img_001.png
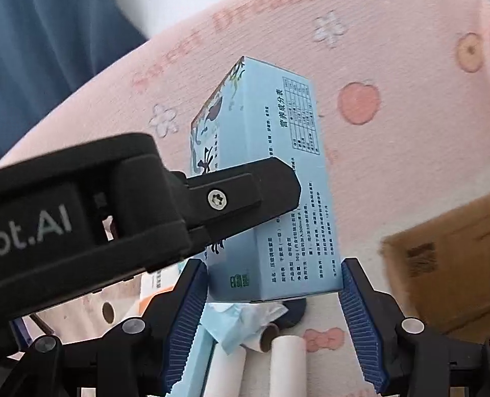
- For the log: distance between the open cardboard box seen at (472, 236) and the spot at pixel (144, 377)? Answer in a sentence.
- The distance of the open cardboard box seen at (472, 236) from the spot at pixel (144, 377) is about 26.9 cm.
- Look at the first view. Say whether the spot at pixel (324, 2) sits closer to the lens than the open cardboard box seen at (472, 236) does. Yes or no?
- No.
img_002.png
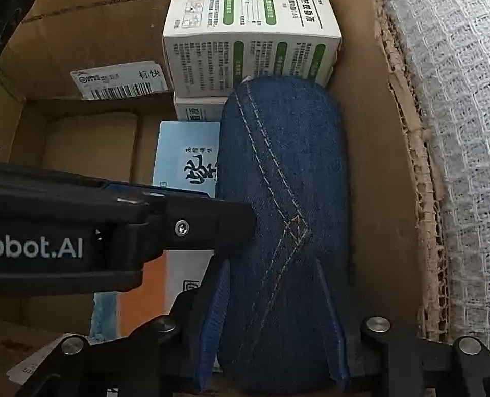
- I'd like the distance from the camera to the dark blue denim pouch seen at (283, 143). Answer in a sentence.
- As far as I can tell, the dark blue denim pouch seen at (283, 143) is 12.7 cm from the camera.
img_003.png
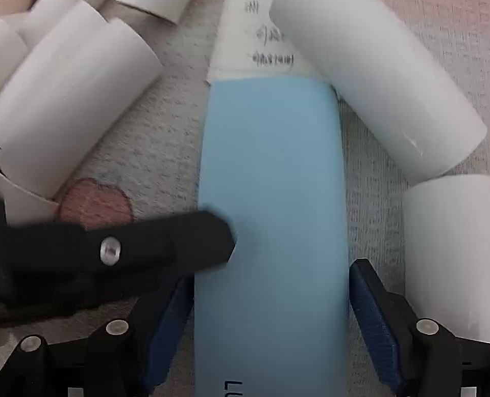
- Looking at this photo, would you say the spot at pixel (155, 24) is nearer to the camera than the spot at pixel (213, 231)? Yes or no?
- No.
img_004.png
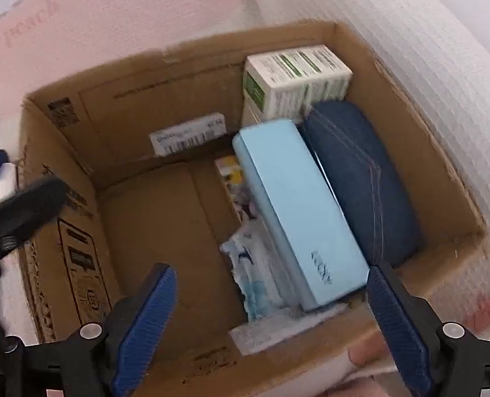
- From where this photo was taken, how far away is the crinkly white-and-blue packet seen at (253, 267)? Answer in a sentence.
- As far as I can tell, the crinkly white-and-blue packet seen at (253, 267) is 27.7 cm from the camera.
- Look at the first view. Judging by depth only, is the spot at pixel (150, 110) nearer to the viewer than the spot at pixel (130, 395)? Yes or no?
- No.
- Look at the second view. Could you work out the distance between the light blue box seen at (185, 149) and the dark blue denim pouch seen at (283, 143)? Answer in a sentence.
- The distance of the light blue box seen at (185, 149) from the dark blue denim pouch seen at (283, 143) is about 5.8 cm.
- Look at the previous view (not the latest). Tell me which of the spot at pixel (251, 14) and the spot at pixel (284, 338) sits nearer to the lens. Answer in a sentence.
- Weighing the spot at pixel (251, 14) against the spot at pixel (284, 338) for camera distance, the nearer is the spot at pixel (284, 338).
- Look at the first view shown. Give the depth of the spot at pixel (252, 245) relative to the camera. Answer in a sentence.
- The spot at pixel (252, 245) is at a depth of 11.0 cm.
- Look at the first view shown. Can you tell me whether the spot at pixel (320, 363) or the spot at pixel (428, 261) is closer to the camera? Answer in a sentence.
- In the comparison between the spot at pixel (320, 363) and the spot at pixel (428, 261), the closer to the camera is the spot at pixel (428, 261).
